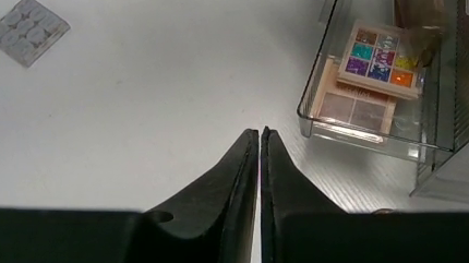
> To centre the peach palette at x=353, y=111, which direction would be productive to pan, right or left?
Right.
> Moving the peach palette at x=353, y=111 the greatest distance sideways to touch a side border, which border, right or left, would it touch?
Left.
